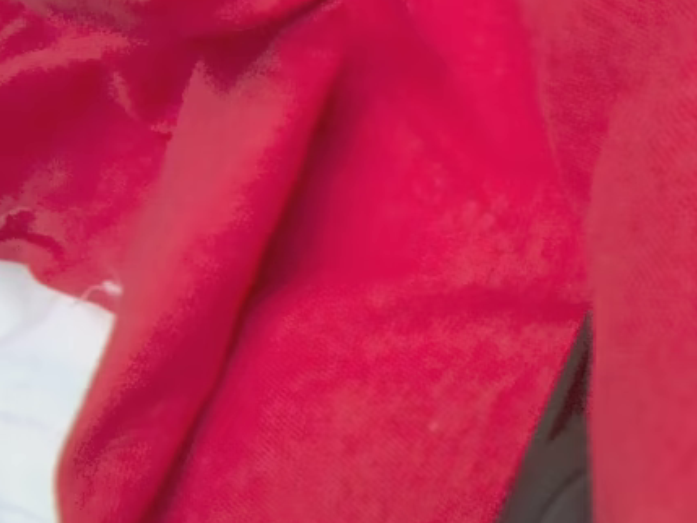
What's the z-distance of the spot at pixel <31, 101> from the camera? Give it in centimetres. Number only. 18.1
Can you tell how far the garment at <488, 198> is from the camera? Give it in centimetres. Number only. 14.8
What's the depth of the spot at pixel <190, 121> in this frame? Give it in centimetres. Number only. 17.1
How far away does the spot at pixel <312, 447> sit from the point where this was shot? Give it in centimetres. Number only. 16.1
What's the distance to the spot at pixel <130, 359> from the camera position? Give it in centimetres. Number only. 16.7
